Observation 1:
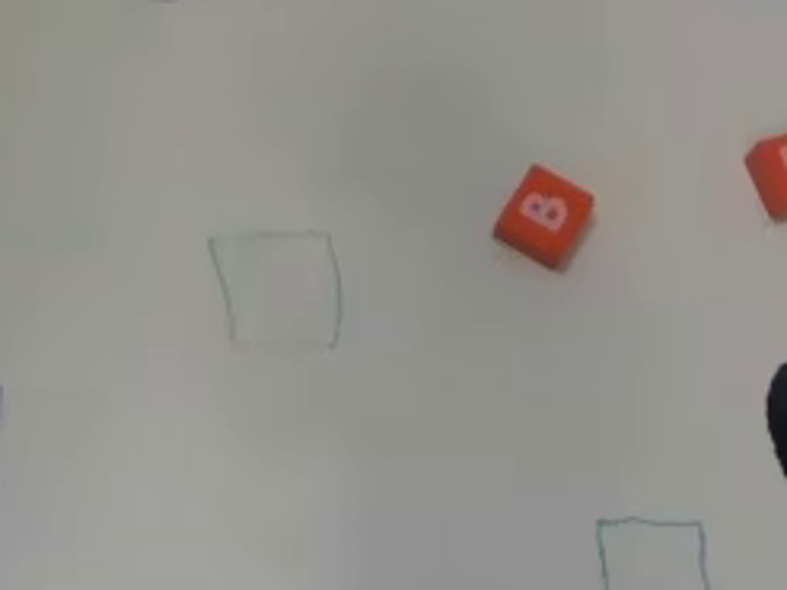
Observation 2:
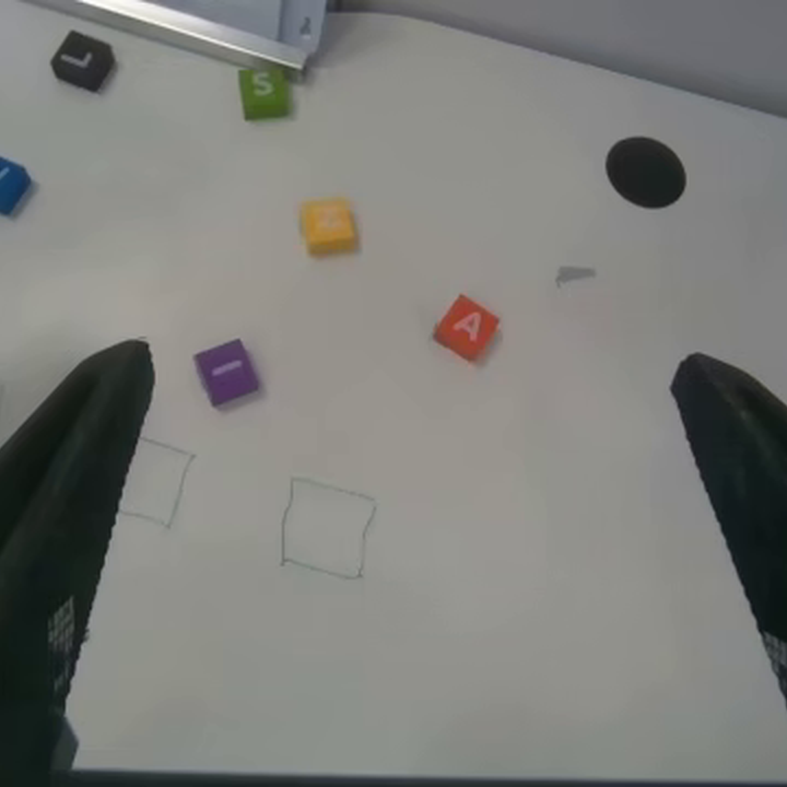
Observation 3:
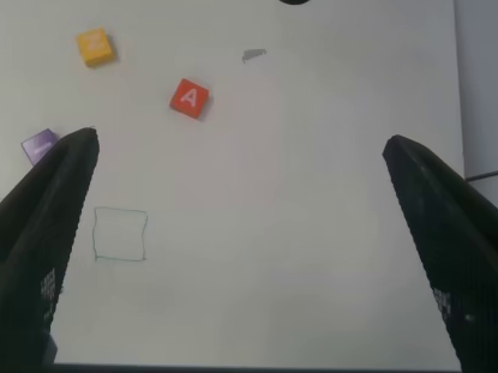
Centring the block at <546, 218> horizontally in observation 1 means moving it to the left.
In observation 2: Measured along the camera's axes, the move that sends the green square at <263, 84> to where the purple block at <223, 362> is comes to 0.6 in to the left, 7.4 in down and 2.2 in back.
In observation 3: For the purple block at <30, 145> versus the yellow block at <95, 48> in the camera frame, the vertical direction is down.
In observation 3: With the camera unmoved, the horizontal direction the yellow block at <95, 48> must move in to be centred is right.
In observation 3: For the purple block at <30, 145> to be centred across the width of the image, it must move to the right.
